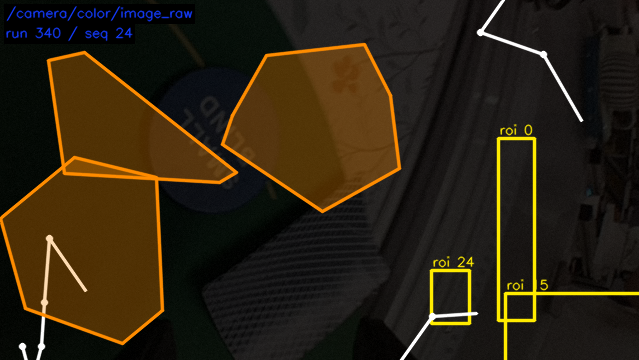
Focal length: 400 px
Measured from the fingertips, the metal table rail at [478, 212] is 8.7 in away.
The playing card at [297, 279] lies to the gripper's right.
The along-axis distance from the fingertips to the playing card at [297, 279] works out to 1.8 in.
